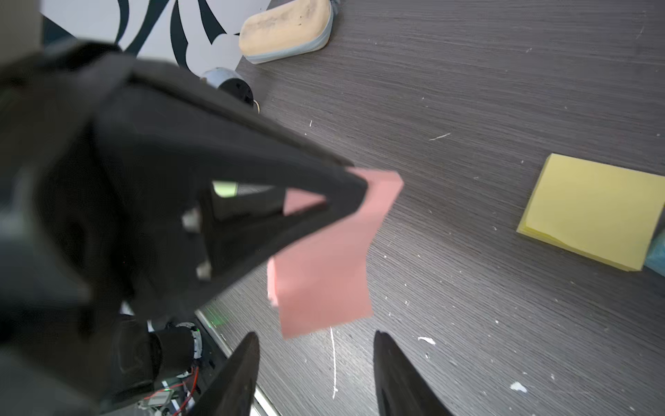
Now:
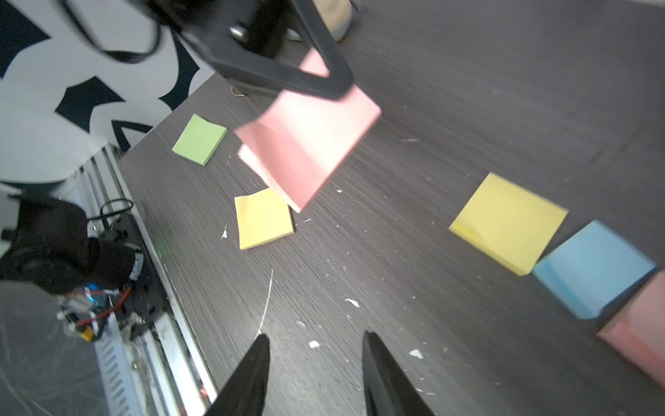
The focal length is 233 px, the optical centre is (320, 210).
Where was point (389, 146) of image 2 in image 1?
[418, 151]
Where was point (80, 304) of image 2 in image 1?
[159, 399]
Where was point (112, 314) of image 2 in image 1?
[191, 399]
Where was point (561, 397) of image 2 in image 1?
out of view
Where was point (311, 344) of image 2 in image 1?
hidden
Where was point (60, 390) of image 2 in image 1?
out of view
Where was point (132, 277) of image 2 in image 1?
[196, 356]
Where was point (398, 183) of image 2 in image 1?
[440, 192]
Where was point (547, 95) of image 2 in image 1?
[600, 32]
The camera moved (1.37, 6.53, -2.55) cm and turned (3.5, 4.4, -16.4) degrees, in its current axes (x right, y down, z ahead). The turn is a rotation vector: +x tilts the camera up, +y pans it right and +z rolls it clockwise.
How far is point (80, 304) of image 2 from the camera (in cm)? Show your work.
Match in image 1: (159, 399)
Lens distortion: small, but non-square pixels can throw off triangulation
Depth ≈ 30.8 cm
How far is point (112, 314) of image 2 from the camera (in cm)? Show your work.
Match in image 1: (191, 399)
Lens distortion: small, but non-square pixels can throw off triangulation
Depth ≈ 33.6 cm
